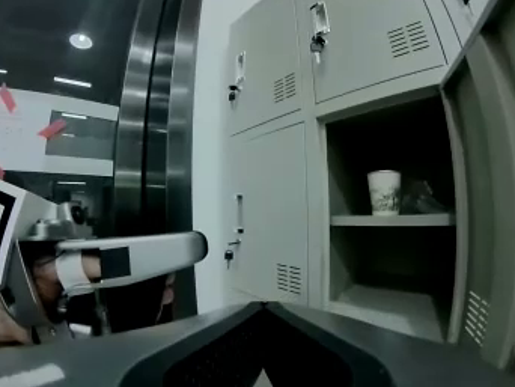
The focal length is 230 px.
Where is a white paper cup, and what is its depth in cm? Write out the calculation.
Location: (383, 182)
Opposite edges: (383, 170), (383, 216)
Size in the image = 216 − 170 = 46 px
Actual size ≈ 9.0 cm
Distance from the camera = focal length × actual size / size in the image = 230 × 9.0 / 46 = 45.0 cm
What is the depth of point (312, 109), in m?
0.470
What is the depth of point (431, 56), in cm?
30.1
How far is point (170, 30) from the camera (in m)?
0.622
